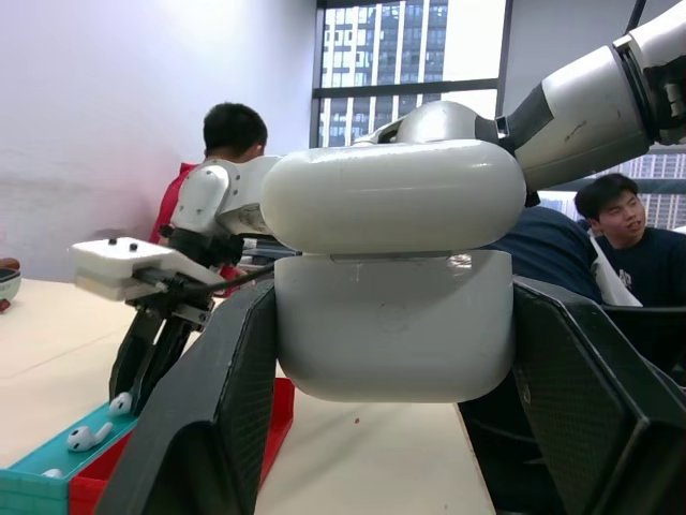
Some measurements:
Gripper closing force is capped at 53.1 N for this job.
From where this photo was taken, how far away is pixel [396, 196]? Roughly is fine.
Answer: approx. 77 mm
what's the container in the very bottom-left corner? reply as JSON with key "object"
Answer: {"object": "teal tray"}
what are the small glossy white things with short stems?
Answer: They are wireless earbuds.
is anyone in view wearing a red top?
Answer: Yes, one person has a red top on.
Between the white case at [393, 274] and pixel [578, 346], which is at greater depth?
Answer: the white case at [393, 274]
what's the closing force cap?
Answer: 53.1 N
